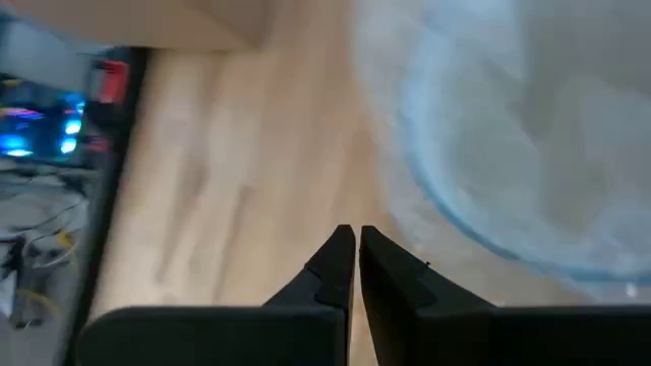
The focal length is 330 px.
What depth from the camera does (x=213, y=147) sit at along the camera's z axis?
302 mm

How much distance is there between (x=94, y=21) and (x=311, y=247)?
0.28m

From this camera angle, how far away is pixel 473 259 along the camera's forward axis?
0.18 meters

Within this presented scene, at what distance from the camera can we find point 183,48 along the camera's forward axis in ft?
1.04

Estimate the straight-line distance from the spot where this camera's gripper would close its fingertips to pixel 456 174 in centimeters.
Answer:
10.4

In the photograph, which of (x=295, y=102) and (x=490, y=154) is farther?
(x=295, y=102)

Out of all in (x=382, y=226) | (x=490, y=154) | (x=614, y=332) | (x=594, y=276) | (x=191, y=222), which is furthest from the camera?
(x=191, y=222)

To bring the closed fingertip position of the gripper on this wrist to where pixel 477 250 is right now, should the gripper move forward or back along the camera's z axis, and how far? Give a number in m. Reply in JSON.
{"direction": "forward", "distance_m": 0.068}

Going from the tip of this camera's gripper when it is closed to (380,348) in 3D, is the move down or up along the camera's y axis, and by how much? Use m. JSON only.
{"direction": "down", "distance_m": 0.020}

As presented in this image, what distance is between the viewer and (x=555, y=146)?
0.16 m

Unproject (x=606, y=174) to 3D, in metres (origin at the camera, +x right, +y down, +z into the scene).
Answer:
(0.130, -0.006, 0.152)

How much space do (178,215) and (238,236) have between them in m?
0.09

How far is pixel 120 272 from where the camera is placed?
0.36 m

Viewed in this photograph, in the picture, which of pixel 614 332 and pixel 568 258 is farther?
pixel 568 258

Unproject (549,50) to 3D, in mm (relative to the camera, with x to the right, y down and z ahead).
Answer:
(115, -71, 170)

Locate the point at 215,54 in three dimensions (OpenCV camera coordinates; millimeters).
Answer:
(-108, -127, 315)

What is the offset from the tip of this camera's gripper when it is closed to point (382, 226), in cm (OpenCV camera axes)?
(2.4, 0.6, 9.8)

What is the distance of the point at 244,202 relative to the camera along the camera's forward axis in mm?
273

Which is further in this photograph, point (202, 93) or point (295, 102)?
point (202, 93)

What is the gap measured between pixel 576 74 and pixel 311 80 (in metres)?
0.16

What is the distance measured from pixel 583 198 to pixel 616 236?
0.068 feet

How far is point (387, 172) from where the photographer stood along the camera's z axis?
0.21 meters

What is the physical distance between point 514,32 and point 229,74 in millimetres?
228

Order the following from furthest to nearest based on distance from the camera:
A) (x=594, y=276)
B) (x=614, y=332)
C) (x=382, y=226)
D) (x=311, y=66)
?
(x=311, y=66) → (x=382, y=226) → (x=594, y=276) → (x=614, y=332)

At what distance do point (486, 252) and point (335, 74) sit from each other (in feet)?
0.51

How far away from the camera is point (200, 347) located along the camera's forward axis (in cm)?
3.5

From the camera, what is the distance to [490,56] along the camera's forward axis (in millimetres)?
185
